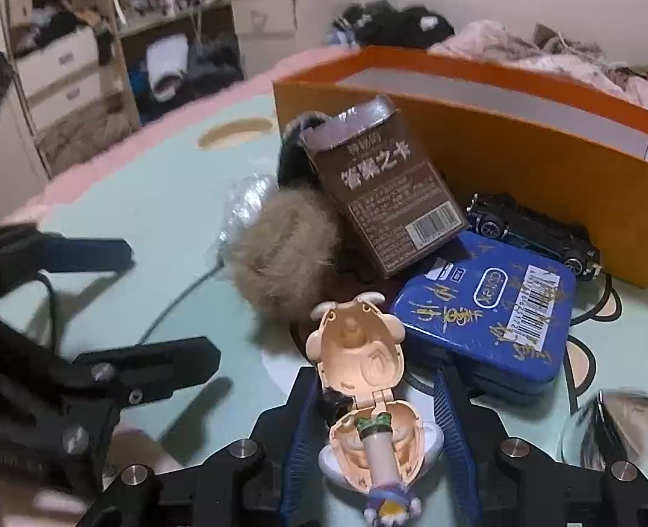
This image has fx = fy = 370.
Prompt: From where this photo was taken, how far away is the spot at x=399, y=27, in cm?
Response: 112.1 cm

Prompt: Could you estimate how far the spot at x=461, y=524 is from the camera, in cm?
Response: 8.6 cm

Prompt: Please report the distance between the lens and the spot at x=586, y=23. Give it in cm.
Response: 80.6 cm

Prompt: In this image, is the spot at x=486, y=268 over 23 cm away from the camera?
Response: No

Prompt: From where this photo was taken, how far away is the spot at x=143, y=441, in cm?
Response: 11.7 cm

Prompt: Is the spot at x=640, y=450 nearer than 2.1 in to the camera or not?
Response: No

